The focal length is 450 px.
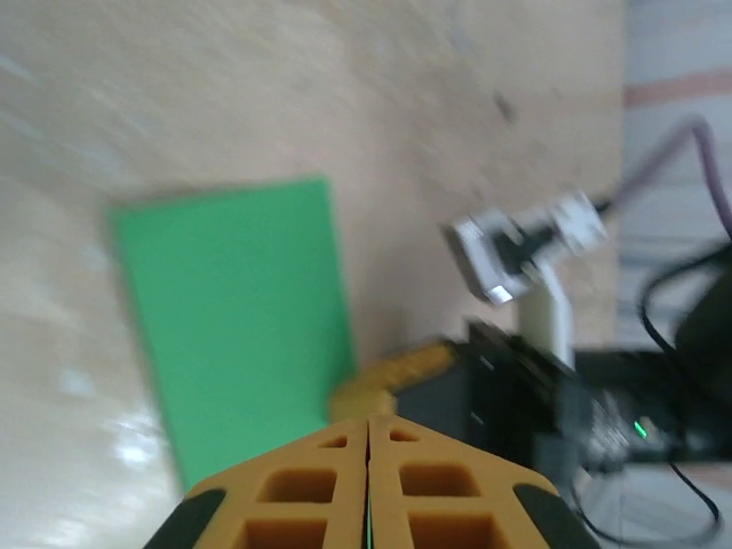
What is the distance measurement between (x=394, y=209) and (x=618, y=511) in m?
0.728

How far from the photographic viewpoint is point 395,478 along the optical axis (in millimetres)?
66

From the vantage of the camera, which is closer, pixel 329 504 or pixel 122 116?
pixel 329 504

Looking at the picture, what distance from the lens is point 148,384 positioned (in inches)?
6.02

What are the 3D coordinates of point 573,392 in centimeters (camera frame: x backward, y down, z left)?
(-16.7, 4.6, -8.0)

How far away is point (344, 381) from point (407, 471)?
0.156 metres

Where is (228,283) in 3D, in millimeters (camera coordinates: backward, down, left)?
(-172, 4, 52)

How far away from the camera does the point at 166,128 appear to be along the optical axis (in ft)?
0.495

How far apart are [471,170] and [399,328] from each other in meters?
0.121

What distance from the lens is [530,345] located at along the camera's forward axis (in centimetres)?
20.6

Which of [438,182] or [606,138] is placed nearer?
[438,182]

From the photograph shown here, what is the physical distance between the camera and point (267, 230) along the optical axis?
0.184m

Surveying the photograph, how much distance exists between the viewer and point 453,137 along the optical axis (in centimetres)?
27.8

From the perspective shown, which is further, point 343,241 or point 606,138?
point 606,138

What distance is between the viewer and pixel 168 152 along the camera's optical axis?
0.152 meters

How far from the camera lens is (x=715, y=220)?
0.546m

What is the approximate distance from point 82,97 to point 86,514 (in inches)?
5.13

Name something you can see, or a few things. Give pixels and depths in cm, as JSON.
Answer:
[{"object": "paper", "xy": [241, 321], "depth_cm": 17.8}]
